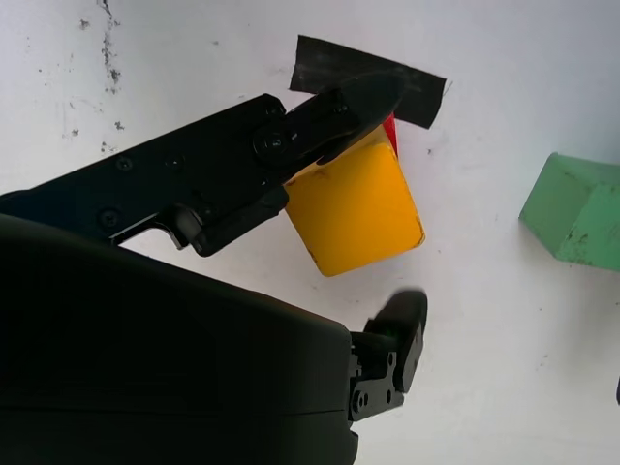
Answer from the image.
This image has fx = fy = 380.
farther object (pixel (575, 320) | the yellow block at (356, 207)): pixel (575, 320)
pixel (331, 194) or pixel (580, 440) farther away: pixel (580, 440)
pixel (493, 161) z-depth (mm): 238
